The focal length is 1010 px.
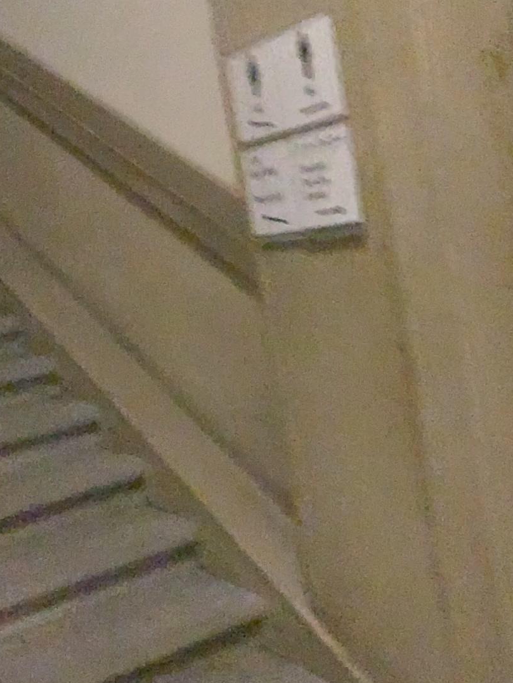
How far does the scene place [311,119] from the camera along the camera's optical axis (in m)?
2.09

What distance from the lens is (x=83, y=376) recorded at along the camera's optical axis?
11.4 ft

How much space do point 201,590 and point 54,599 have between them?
1.32 ft

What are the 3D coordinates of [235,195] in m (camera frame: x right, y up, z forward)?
(-0.05, 0.36, 2.48)

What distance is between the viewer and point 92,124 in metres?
3.32

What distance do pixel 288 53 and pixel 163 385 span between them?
1490mm

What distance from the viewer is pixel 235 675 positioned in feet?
8.34

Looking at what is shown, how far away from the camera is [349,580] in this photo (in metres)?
2.34

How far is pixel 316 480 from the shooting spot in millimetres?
2373

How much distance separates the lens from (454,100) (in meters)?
1.97

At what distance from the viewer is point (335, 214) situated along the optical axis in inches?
82.5

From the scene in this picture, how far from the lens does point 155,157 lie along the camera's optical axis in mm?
3030

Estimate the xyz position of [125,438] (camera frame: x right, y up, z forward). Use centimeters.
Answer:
(-41, -31, 324)

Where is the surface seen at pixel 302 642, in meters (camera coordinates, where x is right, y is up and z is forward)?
(0.12, -0.76, 2.58)

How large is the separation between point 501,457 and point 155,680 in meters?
1.10
